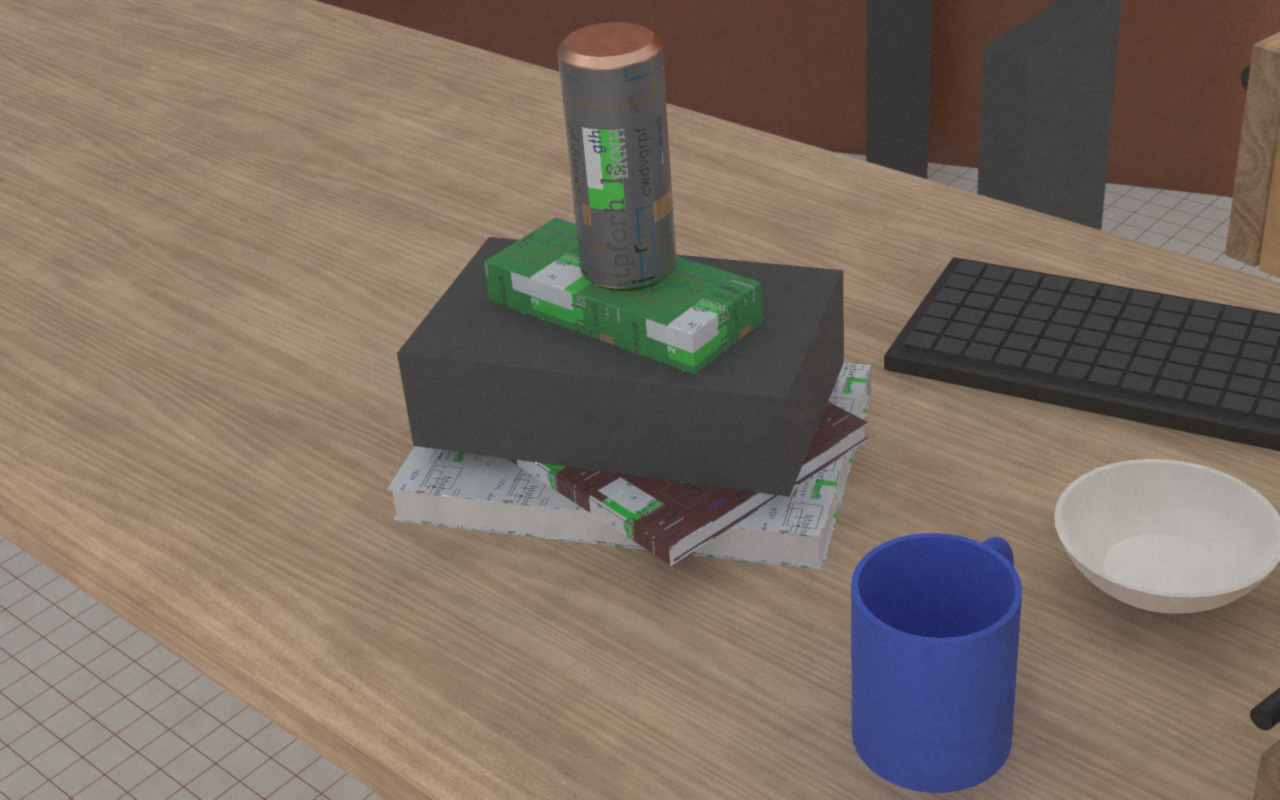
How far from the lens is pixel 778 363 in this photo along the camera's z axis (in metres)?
0.89

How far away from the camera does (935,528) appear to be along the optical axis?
0.93 metres

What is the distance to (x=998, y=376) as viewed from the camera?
1.02 metres

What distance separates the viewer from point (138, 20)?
5.469 feet

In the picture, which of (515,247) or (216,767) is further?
(216,767)

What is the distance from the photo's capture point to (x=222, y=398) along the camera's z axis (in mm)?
1088

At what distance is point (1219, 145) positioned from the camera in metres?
2.95

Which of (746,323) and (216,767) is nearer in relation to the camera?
(746,323)

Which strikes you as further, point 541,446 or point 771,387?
point 541,446

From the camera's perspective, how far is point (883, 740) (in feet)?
2.52

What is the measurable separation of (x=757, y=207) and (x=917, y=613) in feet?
1.67

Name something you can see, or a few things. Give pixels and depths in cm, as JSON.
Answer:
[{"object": "mug", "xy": [928, 684], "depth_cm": 73.5}, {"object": "bowl", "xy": [1168, 534], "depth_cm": 90.3}]

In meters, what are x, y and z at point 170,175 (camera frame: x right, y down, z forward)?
(-0.377, -0.180, 1.369)

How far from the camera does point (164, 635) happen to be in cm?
92.6

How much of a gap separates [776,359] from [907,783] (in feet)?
0.78

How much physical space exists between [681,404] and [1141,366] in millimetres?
303

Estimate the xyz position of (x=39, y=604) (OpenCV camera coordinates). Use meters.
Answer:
(-0.807, 0.275, 2.293)

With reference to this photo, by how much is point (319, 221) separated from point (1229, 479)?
0.70 meters
